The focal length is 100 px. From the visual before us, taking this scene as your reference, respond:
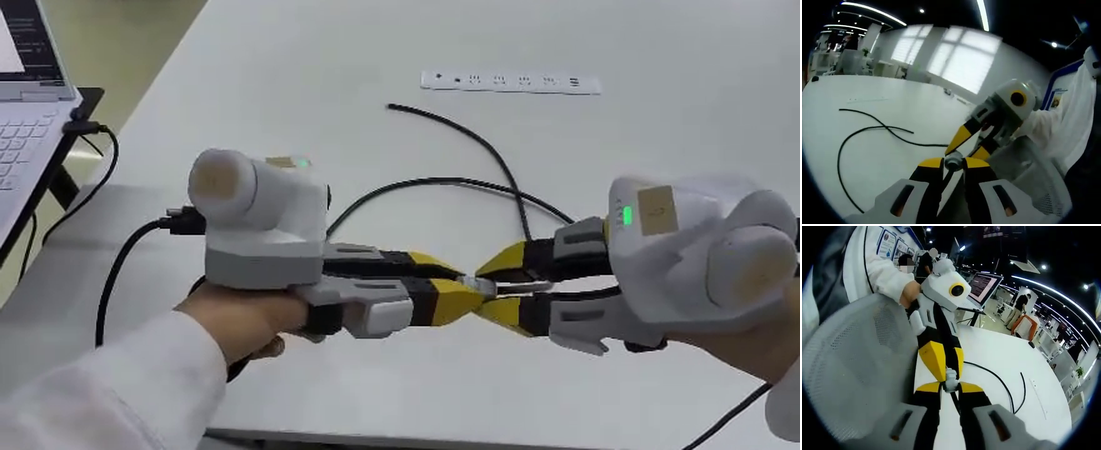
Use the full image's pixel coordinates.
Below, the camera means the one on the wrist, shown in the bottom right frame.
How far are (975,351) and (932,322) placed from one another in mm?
371

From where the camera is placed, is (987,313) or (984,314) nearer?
(984,314)

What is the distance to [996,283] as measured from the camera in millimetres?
457

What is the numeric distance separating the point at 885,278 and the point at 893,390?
0.898 feet

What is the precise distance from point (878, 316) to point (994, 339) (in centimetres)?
64.6

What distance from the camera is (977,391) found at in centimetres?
8.1

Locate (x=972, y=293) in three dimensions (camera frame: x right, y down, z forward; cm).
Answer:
(14.9, -32.2, 63.5)

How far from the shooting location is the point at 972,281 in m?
0.695

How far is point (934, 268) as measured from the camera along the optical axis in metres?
0.134

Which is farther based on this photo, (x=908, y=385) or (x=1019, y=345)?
(x=1019, y=345)

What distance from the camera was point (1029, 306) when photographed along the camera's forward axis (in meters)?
4.299

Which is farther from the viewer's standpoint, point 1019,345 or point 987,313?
point 987,313

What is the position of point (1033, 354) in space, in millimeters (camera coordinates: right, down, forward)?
(742, 147, 649)

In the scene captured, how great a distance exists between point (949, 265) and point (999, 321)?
4069mm

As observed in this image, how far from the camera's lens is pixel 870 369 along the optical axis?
5.79 inches

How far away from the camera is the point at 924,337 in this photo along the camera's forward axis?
119mm

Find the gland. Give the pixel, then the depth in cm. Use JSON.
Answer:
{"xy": [950, 378], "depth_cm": 11.3}

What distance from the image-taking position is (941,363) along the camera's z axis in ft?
0.367
